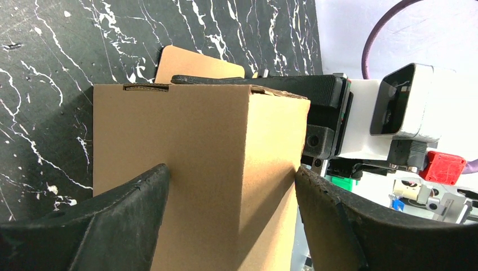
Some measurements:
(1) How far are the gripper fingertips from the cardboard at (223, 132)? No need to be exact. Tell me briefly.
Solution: 4 centimetres.
